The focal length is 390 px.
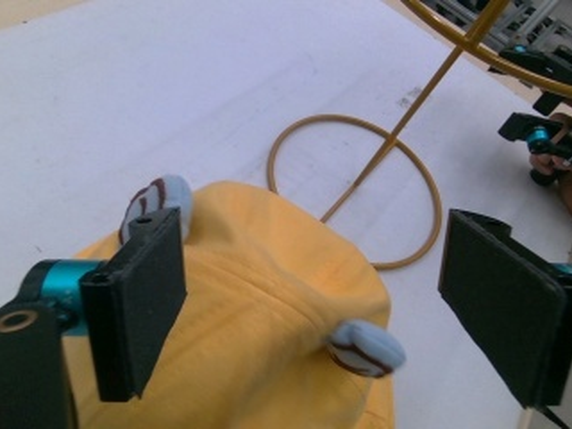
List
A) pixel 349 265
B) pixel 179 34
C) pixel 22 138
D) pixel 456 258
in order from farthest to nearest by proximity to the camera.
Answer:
1. pixel 179 34
2. pixel 22 138
3. pixel 349 265
4. pixel 456 258

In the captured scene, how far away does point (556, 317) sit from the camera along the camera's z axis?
0.066m

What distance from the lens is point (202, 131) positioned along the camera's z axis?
1.070 feet

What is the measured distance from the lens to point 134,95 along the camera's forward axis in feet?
1.068

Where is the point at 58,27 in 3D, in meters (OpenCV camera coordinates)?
(-0.206, -0.169, 0.342)

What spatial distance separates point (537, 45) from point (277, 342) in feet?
8.872

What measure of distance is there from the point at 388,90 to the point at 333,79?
6.6cm

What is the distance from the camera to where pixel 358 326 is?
0.529ft

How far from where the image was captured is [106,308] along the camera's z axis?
66 millimetres

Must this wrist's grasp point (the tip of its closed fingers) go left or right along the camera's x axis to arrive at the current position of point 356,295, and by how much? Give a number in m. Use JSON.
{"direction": "right", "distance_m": 0.027}

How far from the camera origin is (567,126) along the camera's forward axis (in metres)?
0.317

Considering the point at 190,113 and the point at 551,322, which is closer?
the point at 551,322

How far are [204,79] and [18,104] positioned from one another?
0.499 feet

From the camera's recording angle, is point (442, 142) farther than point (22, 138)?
Yes

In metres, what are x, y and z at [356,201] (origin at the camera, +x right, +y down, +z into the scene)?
(0.060, -0.011, 0.333)

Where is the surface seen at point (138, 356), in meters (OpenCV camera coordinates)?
(-0.028, 0.027, 0.072)

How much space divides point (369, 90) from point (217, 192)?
29.3cm

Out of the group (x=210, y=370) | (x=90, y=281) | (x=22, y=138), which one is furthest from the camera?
(x=22, y=138)

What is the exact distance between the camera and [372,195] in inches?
13.44

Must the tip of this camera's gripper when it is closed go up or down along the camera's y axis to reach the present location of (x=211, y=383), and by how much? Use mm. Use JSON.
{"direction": "down", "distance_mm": 48}

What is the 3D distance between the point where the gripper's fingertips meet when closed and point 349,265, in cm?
9.1

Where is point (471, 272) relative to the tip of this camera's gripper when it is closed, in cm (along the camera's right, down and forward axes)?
(3.6, 0.6, -2.3)

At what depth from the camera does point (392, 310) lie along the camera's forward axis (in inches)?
11.35

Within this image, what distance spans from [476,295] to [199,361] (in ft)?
0.287

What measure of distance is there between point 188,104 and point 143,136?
0.054 metres

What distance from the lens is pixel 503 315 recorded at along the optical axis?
0.260ft

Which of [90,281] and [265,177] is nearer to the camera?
[90,281]
